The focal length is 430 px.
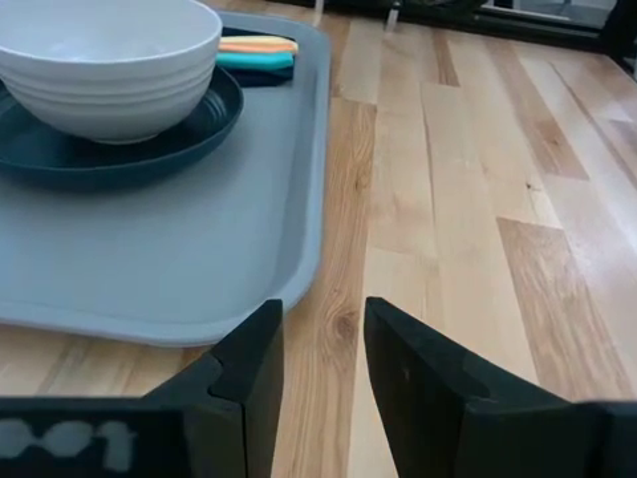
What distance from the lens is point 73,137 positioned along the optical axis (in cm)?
29.0

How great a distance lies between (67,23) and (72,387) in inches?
10.24

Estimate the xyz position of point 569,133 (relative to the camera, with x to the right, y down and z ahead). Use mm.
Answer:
(239, -101, 424)

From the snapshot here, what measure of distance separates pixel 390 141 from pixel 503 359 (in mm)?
207

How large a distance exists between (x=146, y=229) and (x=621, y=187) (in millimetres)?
365

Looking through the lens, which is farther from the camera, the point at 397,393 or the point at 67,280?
the point at 67,280

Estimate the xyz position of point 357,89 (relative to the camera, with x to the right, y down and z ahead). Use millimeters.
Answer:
(39, -150, 436)

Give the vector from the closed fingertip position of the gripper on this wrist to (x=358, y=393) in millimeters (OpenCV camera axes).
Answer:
(15, 49, 82)

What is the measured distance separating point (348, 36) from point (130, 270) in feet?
1.50

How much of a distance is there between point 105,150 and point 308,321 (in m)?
0.19

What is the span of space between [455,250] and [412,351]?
0.691 feet

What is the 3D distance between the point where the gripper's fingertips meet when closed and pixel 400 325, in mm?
26

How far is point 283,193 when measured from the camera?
0.953 feet

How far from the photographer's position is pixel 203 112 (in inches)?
12.98

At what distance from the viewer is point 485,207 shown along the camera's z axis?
0.31 metres

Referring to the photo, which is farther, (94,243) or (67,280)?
(94,243)

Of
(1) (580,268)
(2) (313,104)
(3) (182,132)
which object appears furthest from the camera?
(2) (313,104)

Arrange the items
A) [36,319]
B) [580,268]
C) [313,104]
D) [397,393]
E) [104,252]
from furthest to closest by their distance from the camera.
[313,104] → [580,268] → [104,252] → [36,319] → [397,393]

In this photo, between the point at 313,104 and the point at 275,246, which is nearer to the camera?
the point at 275,246

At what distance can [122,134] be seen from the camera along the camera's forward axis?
0.26m

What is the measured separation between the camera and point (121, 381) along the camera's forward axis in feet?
0.58

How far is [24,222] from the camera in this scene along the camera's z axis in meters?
0.23

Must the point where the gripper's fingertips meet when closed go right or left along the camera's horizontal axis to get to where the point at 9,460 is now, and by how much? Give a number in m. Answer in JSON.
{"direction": "left", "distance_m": 0.028}

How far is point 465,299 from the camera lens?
0.24 metres

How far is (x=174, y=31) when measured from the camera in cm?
31.2

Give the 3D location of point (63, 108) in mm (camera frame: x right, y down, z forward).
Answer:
(-145, -74, 233)

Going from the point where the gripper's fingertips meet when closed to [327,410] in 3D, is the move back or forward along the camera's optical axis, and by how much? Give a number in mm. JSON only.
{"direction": "forward", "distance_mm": 73}
